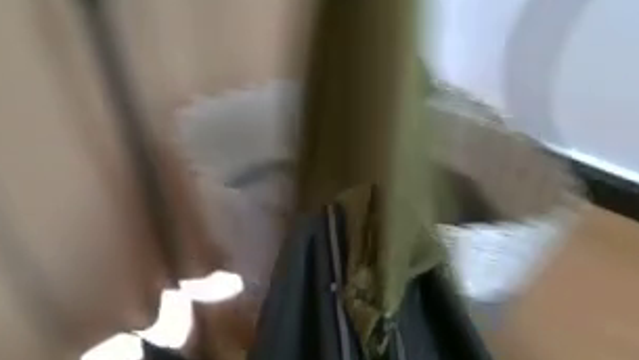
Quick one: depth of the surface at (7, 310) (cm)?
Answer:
Roughly 89.0cm
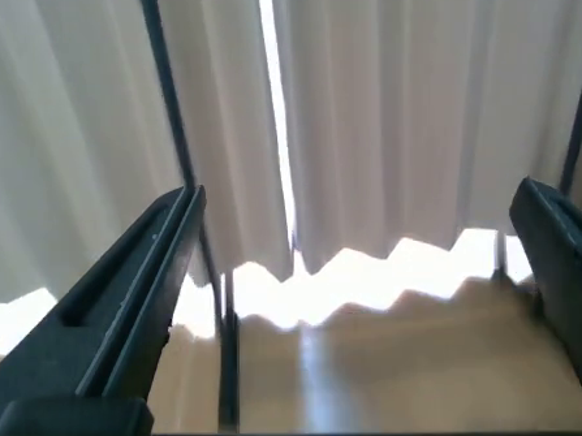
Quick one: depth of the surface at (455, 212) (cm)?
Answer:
Roughly 103.6cm
